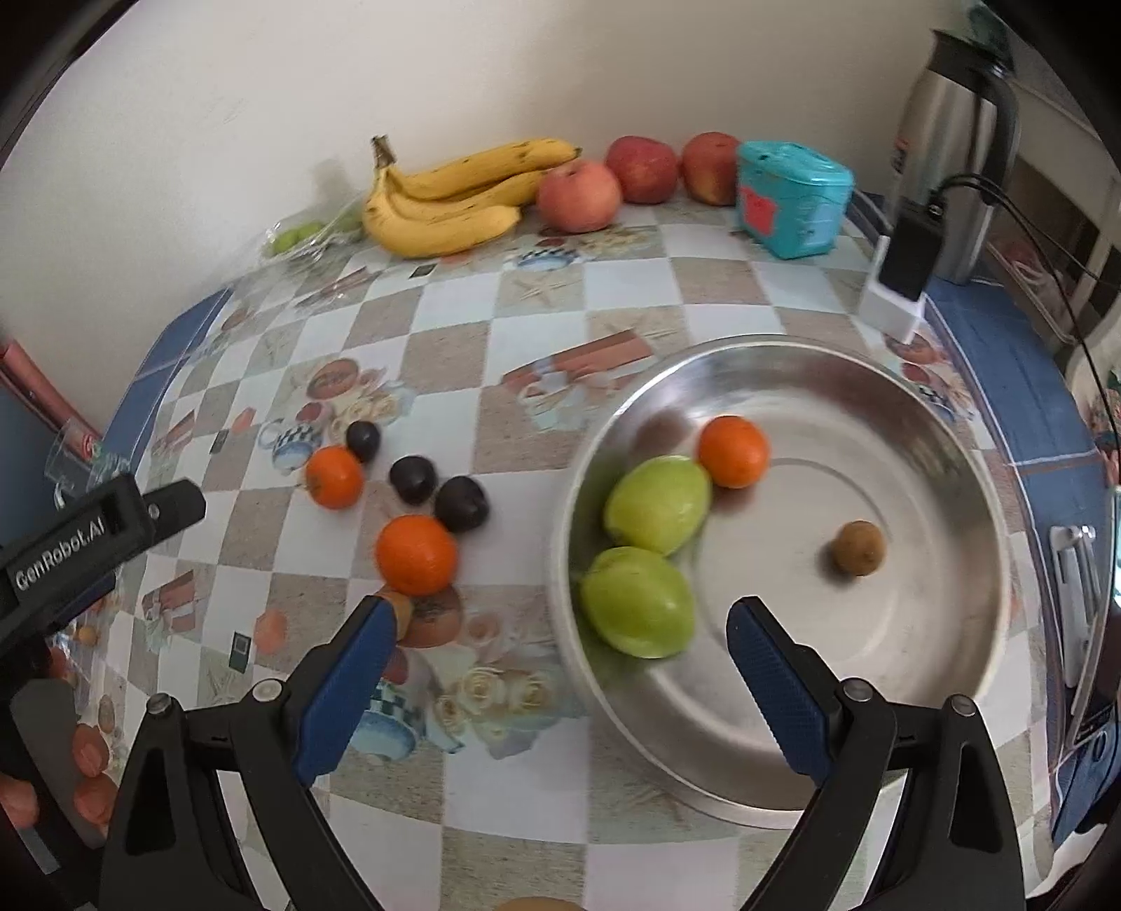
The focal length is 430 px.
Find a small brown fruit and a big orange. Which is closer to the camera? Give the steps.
Small brown fruit: pixel (858, 549), depth ~ 15.7 cm
Big orange: pixel (414, 551), depth ~ 18.3 cm
Comparison: 15.7 < 18.3
Closer to the camera: small brown fruit
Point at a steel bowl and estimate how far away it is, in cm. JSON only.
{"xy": [858, 447], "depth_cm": 20.0}
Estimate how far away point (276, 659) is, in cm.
19.8
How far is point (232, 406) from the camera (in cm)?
31.9
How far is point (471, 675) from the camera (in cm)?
18.3
